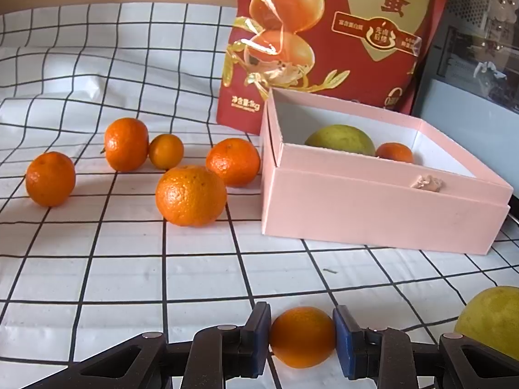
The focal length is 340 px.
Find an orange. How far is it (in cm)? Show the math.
Pixel: (303, 334)
Endpoints: (302, 306), (302, 368)
Size in the image = 368 - 306 = 62 px
Physical size ≈ 2.6 cm
Distance = focal length × physical size / size in the image = 340 × 2.6 / 62 = 14.3 cm
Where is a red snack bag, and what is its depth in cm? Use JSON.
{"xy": [339, 12], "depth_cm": 33.6}
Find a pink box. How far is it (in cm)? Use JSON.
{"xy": [321, 194], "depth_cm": 22.3}
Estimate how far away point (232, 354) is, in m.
0.100
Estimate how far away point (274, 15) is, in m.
0.341
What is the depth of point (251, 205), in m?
0.269
